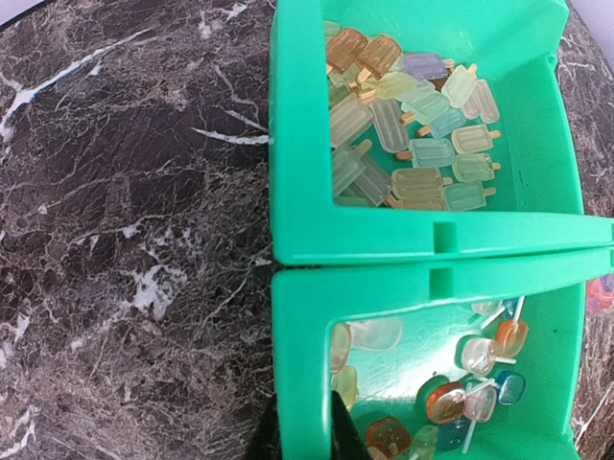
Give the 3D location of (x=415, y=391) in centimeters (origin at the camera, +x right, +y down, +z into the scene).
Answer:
(5.8, 7.9, 14.3)

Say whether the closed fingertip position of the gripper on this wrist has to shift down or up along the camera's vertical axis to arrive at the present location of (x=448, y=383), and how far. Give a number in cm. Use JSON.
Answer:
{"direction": "down", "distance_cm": 2.4}

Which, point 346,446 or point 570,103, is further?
point 570,103

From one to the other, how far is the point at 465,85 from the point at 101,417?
0.924 feet

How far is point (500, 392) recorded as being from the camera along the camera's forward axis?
0.145 m

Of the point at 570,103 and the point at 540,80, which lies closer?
the point at 540,80

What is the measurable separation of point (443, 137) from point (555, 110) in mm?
73

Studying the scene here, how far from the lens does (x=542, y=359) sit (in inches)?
5.48

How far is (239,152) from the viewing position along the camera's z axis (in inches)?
7.18

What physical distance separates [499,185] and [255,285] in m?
0.148

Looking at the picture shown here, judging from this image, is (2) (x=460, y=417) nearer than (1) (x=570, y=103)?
Yes

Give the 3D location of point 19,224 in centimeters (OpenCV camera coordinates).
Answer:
(-16.9, -0.4, 14.9)

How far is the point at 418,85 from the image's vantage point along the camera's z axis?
5.81 inches

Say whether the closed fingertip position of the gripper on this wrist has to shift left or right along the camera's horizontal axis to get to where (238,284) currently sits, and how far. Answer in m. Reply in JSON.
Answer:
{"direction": "left", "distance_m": 0.035}

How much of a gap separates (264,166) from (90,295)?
0.124 m

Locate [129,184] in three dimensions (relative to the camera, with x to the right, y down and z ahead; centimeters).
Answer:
(-9.5, -2.6, 16.7)

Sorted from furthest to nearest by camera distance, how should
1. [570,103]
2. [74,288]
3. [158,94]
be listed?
1. [570,103]
2. [158,94]
3. [74,288]

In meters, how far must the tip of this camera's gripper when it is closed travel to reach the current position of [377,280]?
0.055

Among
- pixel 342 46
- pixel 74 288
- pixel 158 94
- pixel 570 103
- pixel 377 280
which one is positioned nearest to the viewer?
pixel 377 280

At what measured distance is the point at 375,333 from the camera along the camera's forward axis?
0.135 m

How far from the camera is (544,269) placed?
0.075 metres

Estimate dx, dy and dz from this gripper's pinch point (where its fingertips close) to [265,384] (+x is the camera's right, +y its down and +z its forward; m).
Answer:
(-0.021, 0.032, 0.078)

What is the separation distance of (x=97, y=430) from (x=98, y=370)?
4.1 cm

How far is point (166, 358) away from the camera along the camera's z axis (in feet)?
0.527

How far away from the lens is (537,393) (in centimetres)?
13.8

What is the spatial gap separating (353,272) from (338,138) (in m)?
0.089

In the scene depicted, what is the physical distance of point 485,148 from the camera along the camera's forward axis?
158 millimetres
